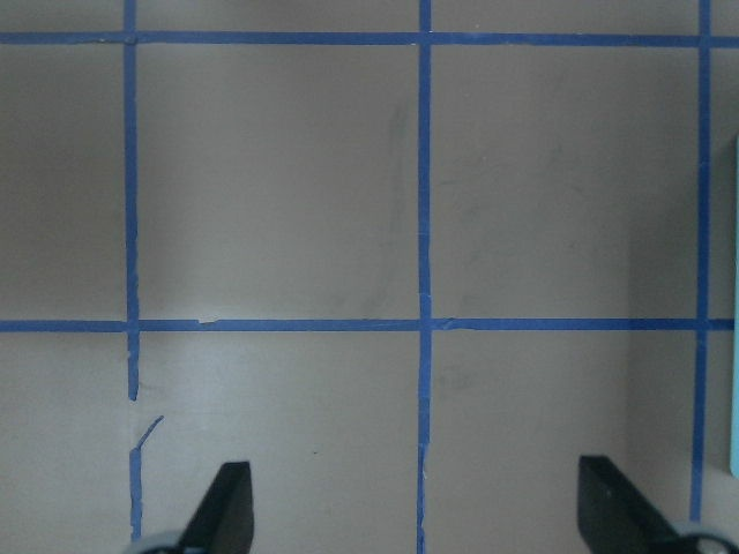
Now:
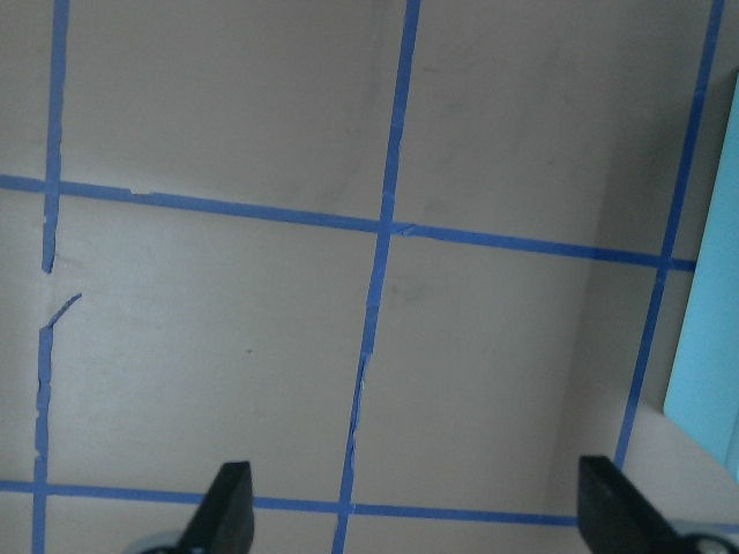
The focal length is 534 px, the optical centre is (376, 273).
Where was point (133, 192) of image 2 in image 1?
[200, 321]
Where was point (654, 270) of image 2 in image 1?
[693, 333]
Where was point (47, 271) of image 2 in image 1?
[133, 399]
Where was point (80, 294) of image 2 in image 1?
[162, 416]
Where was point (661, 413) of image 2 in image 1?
[729, 475]
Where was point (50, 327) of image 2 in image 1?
[138, 448]
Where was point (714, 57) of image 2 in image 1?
[712, 129]
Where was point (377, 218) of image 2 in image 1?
[417, 317]
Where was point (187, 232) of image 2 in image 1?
[250, 351]
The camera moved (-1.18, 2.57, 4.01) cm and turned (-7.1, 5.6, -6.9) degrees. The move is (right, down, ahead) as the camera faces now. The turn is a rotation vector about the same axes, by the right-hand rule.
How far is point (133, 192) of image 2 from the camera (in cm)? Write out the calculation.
Same point in image 1: (200, 321)
Lens distortion: small
Without the rotation = (200, 321) rotated by (7.1, -5.6, 6.9) degrees = (140, 230)
Disparity in y = 230 − 192 = 38 px
Pixels from centre = 230 − 273 = -43 px
Depth = (focal length × move down − pixels from centre × move ahead) ÷ disparity = (534 × 2.57 − (-43) × 4.01) ÷ 38 = (1372.38 − (-172.43)) ÷ 38 = 1544.81 ÷ 38 = 40.7 cm
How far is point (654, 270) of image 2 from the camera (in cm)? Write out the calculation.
Same point in image 1: (693, 333)
Lens distortion: small
Without the rotation = (693, 333) rotated by (7.1, -5.6, 6.9) degrees = (619, 298)
Disparity in x = 619 − 654 = -35 px
Pixels from centre = 619 − 376 = 243 px
Depth = (focal length × move right − pixels from centre × move ahead) ÷ disparity = (534 × (-1.18) − 243 × 4.01) ÷ (-35) = (-630.12 − 974.43) ÷ (-35) = -1604.55 ÷ (-35) = 45.8 cm
